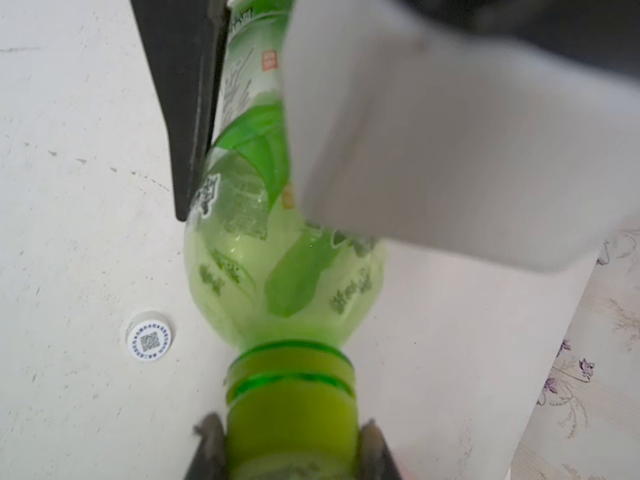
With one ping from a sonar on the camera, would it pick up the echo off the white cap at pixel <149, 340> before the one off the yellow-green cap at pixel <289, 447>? no
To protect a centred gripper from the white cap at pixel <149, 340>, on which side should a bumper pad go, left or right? left
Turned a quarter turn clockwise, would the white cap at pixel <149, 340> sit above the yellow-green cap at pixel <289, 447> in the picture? yes
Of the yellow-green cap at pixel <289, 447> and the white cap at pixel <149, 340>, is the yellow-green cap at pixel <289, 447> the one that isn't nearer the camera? no
